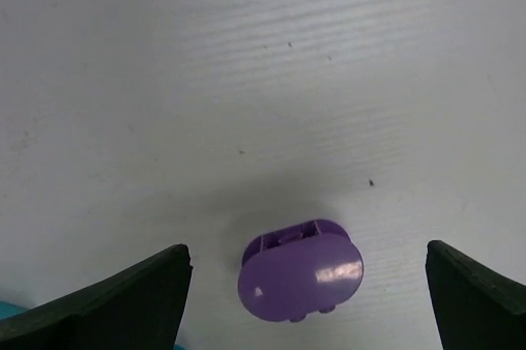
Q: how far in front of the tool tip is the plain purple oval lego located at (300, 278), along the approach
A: ~1.5 centimeters
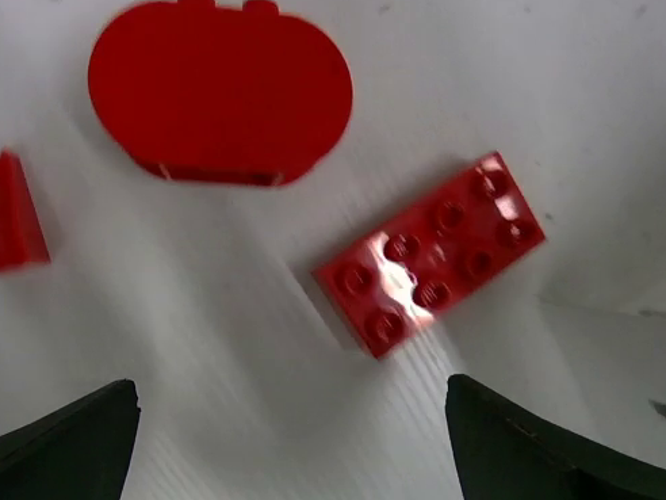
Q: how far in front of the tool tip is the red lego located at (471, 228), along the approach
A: ~3.8 centimeters
